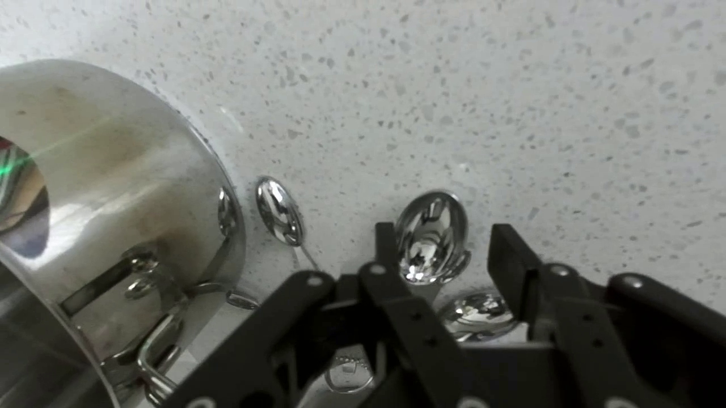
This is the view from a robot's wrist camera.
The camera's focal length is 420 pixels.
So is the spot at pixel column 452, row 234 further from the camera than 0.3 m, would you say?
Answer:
No.
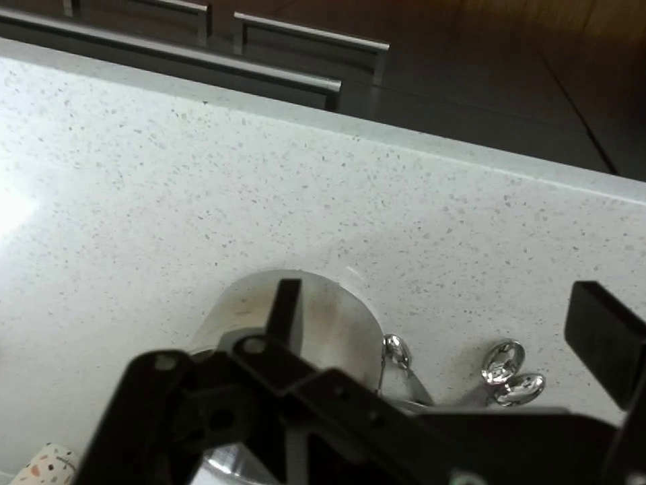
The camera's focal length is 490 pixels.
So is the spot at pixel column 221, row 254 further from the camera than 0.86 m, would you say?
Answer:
No.
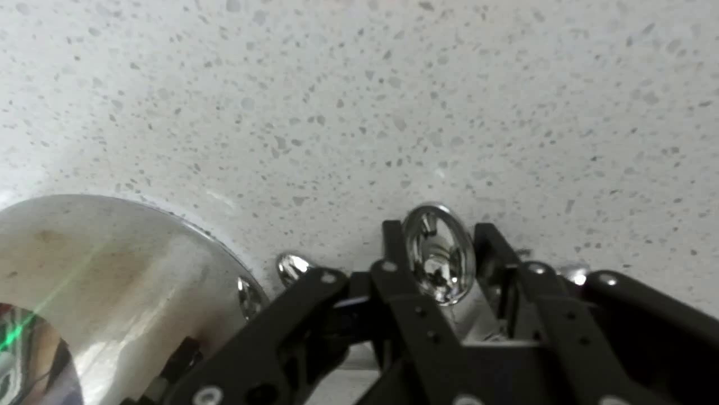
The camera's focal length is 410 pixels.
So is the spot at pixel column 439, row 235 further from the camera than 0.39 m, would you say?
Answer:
No.
